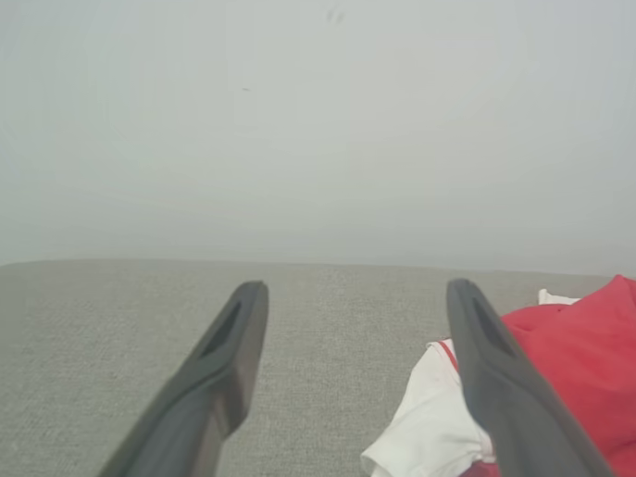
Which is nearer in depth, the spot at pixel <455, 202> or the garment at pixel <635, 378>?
The garment at pixel <635, 378>.
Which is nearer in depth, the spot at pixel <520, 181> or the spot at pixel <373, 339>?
The spot at pixel <373, 339>.
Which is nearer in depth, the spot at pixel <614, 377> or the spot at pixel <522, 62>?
The spot at pixel <614, 377>.
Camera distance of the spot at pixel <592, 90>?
About 22.4 inches.
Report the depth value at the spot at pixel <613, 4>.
About 20.7 inches.
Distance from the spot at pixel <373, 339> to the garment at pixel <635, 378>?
About 7.3 inches.
